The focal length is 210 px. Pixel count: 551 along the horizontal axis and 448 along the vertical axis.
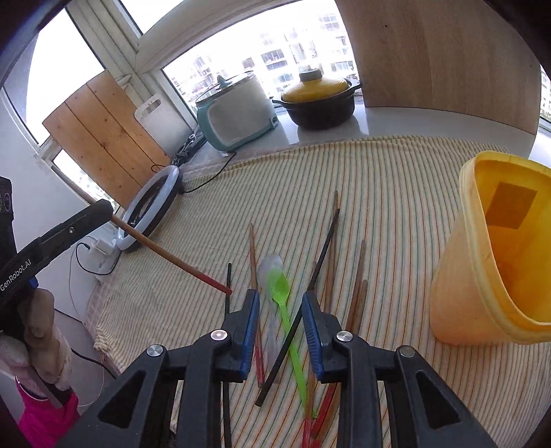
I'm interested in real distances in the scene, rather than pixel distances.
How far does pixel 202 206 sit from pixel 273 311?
10.18 inches

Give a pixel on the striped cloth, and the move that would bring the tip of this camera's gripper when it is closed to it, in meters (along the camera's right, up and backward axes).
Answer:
[396,193], offset (0.158, 0.098, -0.117)

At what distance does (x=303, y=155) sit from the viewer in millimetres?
358

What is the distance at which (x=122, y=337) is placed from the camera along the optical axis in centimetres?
28.9

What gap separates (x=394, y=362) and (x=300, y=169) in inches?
12.67

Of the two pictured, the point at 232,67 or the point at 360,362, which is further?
the point at 232,67

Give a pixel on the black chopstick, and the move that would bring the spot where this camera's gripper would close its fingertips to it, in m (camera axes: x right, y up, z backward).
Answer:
[314,276], offset (0.041, -0.005, -0.102)

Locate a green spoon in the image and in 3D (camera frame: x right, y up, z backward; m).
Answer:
(281,289), at (0.005, -0.057, -0.234)

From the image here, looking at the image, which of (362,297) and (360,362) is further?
(362,297)

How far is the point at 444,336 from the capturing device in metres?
0.13

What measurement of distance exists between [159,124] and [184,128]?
0.369 ft

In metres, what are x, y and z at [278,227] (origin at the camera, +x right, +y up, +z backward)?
(0.001, 0.016, -0.290)

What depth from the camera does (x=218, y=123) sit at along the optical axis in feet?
1.31

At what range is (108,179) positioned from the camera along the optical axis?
44.5cm

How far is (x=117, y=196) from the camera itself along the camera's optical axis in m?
0.48

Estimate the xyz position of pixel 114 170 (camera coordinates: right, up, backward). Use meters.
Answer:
(-0.470, 0.200, -0.456)

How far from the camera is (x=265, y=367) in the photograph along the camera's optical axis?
19.5 cm

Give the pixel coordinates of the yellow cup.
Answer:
(482, 276)

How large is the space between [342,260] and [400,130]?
29.5 cm

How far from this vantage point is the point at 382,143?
300 millimetres

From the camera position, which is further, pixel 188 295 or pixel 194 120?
pixel 194 120
